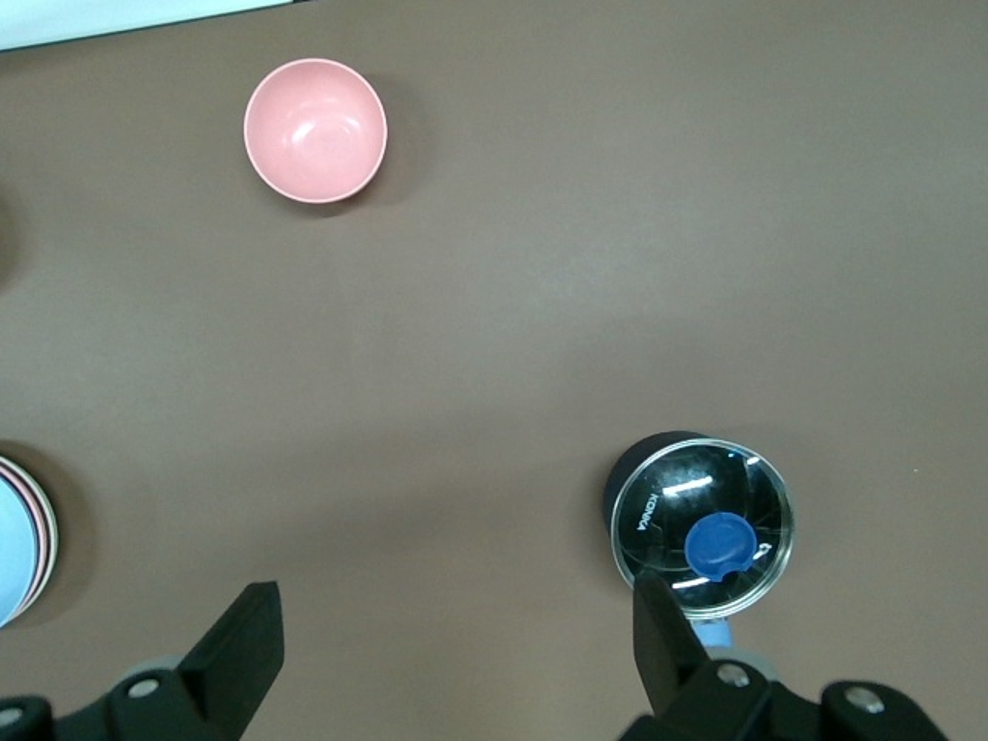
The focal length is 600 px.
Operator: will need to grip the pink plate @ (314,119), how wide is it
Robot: Around 5.4 inches
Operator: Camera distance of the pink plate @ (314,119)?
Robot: Around 23.7 inches
